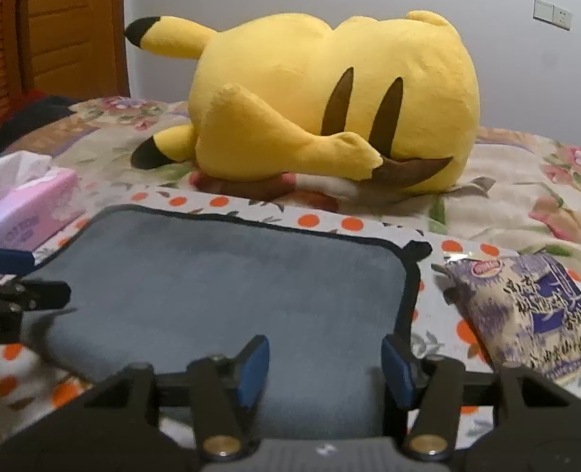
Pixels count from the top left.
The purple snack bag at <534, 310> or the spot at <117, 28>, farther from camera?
Comparing the spot at <117, 28> and the purple snack bag at <534, 310>, the more distant object is the spot at <117, 28>.
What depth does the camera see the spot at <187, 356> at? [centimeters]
Looking through the camera, the spot at <187, 356> is about 18 centimeters away.
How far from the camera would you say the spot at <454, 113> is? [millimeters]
Measured from the camera, the spot at <454, 113> is 339 millimeters away.
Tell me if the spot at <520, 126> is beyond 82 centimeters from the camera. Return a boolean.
true
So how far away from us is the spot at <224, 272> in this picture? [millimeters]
In this image, the depth of the spot at <224, 272> is roughly 258 millimeters.
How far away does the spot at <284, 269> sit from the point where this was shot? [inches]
The estimated depth of the spot at <284, 269> from the camera is 10 inches.
